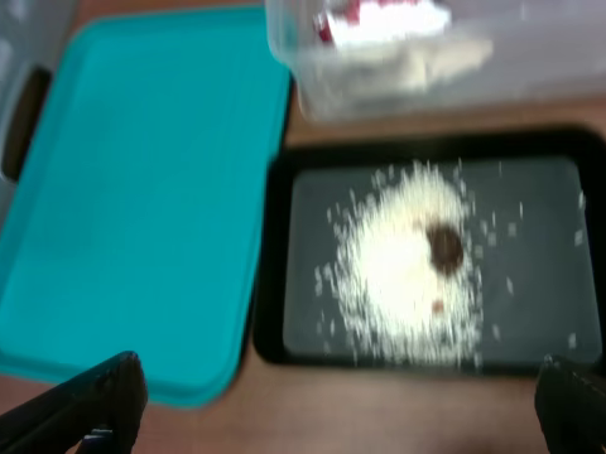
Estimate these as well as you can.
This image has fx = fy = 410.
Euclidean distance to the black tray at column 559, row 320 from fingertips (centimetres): 27.3
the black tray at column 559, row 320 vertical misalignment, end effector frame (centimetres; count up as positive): -12.2
